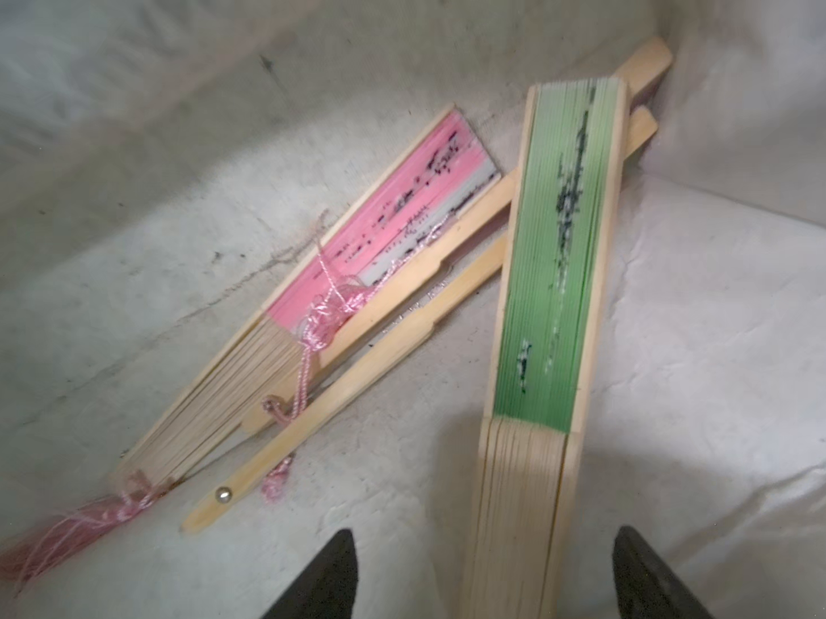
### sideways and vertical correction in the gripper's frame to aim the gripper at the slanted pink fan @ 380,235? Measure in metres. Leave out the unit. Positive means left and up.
[+0.028, +0.062]

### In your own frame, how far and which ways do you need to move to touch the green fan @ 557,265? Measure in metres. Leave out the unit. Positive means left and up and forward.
[-0.021, +0.060, +0.030]

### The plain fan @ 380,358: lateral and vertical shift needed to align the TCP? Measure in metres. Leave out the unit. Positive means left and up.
[+0.029, +0.028]

